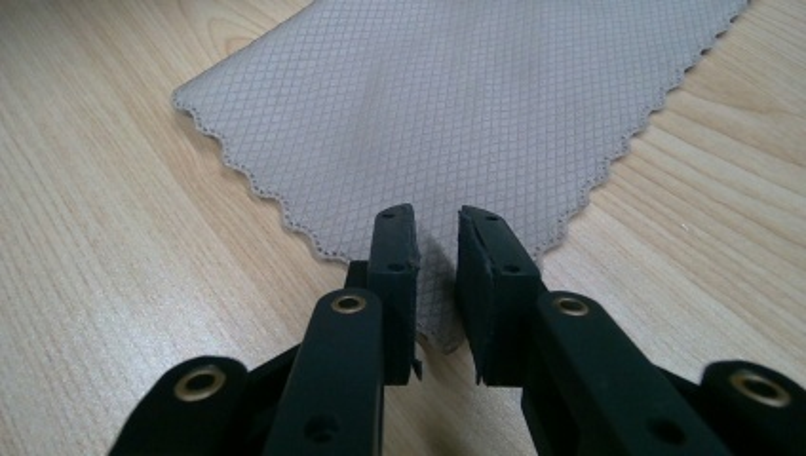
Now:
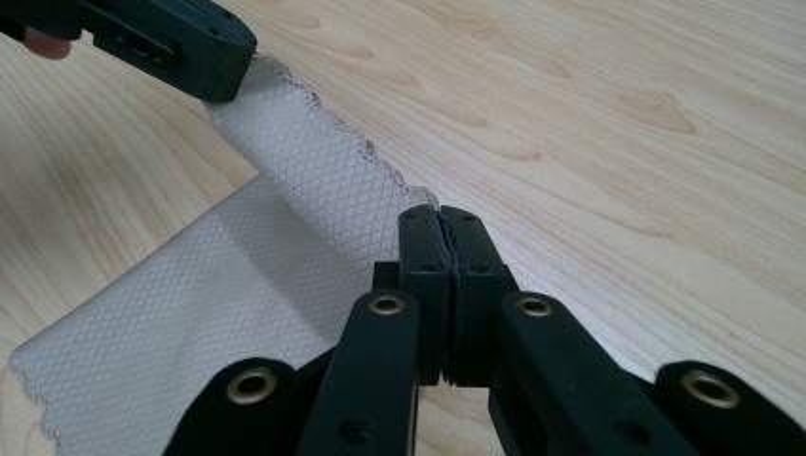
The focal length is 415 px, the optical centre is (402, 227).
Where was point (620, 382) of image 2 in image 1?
on the gripper
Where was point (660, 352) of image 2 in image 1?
out of view
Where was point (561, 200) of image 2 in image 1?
out of view
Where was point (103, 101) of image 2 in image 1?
out of view
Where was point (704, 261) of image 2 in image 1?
out of view
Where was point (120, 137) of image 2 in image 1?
out of view
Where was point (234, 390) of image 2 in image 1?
on the gripper
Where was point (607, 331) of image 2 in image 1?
out of view
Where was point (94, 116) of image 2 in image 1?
out of view
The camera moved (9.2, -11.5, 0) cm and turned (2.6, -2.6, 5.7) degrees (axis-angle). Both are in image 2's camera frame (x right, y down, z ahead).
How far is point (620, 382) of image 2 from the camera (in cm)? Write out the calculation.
Match in image 1: it moves with the camera, so can't triangulate
Depth by eye ≈ 5.5 cm
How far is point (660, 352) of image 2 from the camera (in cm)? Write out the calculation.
Match in image 1: out of view, so can't triangulate
Depth by eye ≈ 14.9 cm
